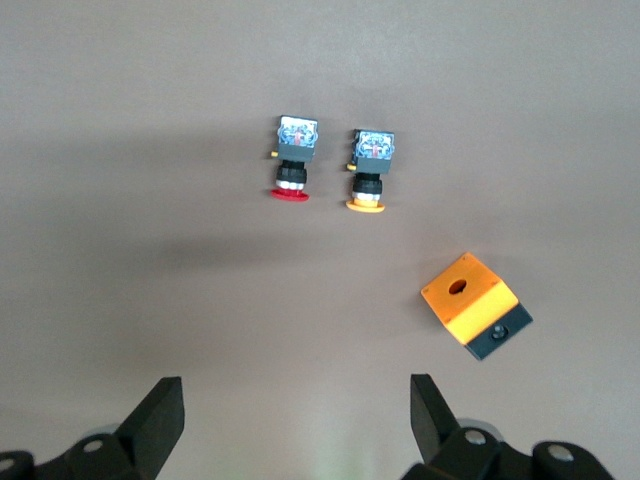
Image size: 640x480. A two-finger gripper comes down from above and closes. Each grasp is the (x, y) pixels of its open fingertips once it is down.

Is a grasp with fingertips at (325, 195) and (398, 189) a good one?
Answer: Yes

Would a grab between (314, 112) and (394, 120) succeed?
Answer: No

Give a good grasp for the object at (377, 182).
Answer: [[337, 165], [393, 171]]

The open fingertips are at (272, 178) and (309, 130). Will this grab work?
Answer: No

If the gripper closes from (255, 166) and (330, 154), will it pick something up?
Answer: Yes

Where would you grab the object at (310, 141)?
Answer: [[260, 153], [320, 161]]

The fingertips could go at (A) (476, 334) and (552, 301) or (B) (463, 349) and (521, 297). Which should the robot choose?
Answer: B

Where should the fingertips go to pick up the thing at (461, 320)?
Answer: [[443, 334], [510, 281]]

